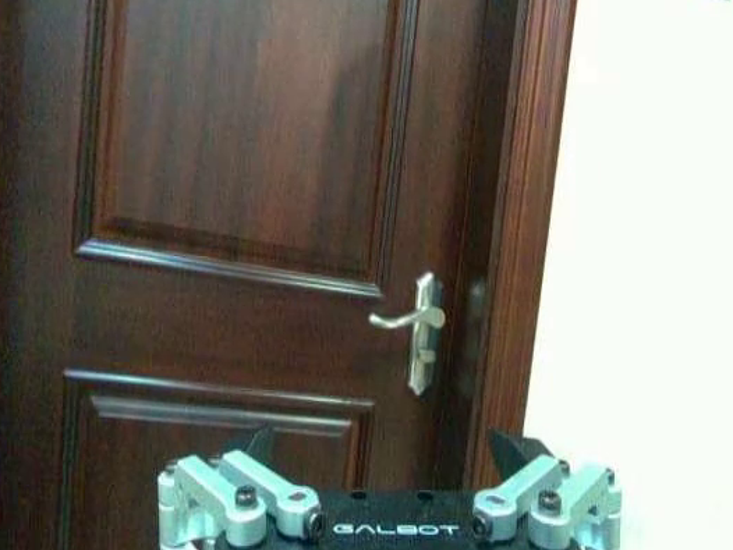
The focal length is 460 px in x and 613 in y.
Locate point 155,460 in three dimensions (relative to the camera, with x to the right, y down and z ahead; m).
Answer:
(-0.329, 0.217, 0.704)

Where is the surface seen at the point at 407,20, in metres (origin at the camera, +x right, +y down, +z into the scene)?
(0.066, -0.307, 0.741)

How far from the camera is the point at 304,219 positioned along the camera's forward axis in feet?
2.39

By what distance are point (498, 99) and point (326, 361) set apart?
0.41 m

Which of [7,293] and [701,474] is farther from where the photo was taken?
[701,474]

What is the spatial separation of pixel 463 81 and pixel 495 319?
304mm

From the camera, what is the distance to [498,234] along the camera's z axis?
2.263 ft

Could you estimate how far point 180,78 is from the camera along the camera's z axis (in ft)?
2.21

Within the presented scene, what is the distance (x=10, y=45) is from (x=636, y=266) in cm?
95.9

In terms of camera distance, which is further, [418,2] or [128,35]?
[418,2]

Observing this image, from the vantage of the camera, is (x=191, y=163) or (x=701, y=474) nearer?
(x=191, y=163)

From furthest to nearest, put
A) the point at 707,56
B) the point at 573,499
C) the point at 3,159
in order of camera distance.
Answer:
the point at 707,56
the point at 3,159
the point at 573,499

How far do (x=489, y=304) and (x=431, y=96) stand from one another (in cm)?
27.3

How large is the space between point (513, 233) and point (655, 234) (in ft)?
0.85

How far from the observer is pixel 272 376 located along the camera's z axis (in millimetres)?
734

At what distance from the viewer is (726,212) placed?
0.77 metres

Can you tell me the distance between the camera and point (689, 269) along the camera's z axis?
761 millimetres

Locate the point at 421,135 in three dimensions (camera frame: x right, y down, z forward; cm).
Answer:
(9.1, -17.3, 75.9)

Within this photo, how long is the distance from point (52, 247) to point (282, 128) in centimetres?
35.8

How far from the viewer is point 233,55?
2.260ft

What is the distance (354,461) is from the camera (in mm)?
775

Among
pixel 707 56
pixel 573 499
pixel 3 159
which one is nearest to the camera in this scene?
pixel 573 499

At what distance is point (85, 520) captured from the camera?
2.268 ft
